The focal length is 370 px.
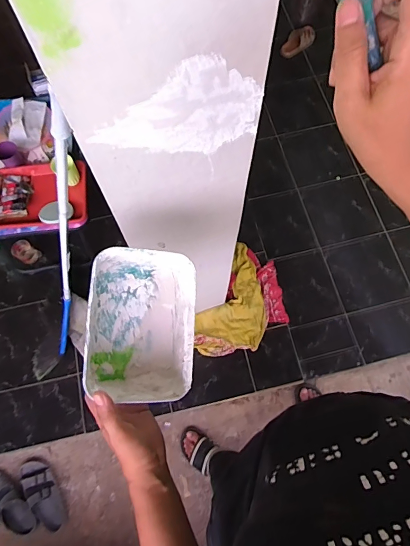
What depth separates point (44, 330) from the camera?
134.2 centimetres

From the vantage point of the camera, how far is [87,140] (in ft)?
1.478

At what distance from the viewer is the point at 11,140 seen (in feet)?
4.296

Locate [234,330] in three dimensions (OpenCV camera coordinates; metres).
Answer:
(0.107, 0.205, 1.334)

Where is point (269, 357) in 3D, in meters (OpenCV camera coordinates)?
(0.228, 0.300, 1.327)

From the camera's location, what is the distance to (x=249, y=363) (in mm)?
1327

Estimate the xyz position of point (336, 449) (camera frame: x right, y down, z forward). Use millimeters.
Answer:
(133, 179, 380)

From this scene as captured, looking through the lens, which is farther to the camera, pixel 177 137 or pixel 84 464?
pixel 84 464

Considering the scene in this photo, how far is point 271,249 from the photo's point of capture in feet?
5.087

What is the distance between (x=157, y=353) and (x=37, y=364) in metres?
0.955

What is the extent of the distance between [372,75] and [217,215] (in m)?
0.450

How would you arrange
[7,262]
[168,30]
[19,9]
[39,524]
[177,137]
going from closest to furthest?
[19,9], [168,30], [177,137], [39,524], [7,262]

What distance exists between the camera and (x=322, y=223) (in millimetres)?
1668

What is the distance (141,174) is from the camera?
53.3 cm

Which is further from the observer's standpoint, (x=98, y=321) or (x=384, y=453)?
(x=98, y=321)

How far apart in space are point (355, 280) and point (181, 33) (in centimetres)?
138.9

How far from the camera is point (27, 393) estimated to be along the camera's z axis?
1290 mm

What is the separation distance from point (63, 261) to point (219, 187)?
1.772 ft

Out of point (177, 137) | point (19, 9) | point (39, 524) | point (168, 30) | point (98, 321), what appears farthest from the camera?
point (39, 524)

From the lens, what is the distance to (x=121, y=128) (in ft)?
1.454

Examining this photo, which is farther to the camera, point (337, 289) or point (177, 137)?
point (337, 289)

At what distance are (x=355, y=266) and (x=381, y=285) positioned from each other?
12.5cm

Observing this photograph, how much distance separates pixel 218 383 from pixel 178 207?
0.812 meters
